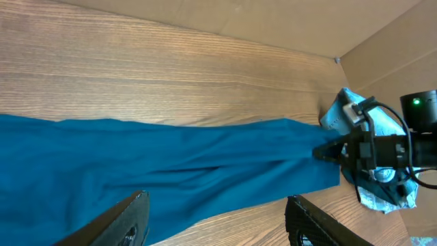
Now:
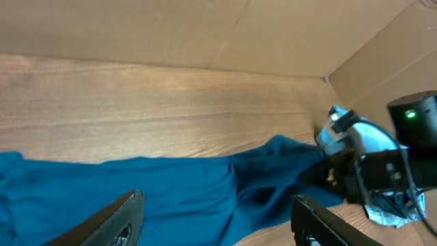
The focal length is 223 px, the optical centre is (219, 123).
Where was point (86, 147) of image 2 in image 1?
[85, 103]
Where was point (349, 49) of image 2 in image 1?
[368, 30]
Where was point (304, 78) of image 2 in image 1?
[315, 57]
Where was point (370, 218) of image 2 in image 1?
[361, 202]
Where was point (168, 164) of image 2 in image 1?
[170, 129]
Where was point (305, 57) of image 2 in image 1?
[321, 33]
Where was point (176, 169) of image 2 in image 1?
[177, 135]
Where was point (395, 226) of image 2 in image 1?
[383, 212]
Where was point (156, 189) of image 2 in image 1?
[155, 153]
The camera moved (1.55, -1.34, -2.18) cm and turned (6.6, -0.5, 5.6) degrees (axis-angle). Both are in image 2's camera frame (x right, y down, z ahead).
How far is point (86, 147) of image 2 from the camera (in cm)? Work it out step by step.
Match in image 1: (85, 103)
Lens distortion: small
Without the rotation = (85, 103) rotated by (-6.6, 0.5, -5.6) degrees = (88, 142)
Parallax in y = 142 - 147 = -5 px, too small to triangulate
Depth ~ 42.9 cm
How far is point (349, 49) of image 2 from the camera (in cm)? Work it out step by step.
Match in image 1: (368, 30)
Lens distortion: small
Without the rotation = (368, 30) rotated by (-6.6, 0.5, -5.6) degrees = (356, 45)
Parallax in x = 356 - 349 = 7 px, too small to triangulate
Depth ~ 91.6 cm
